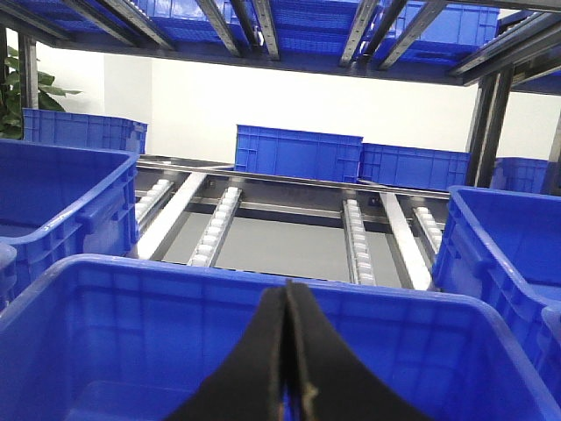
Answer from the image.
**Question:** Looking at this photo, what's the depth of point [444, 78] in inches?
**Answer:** 66.0 inches.

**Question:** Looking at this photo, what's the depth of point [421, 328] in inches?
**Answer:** 16.6 inches.

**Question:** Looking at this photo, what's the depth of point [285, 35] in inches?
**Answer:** 57.9 inches.

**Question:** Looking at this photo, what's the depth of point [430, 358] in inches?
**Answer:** 17.1 inches.

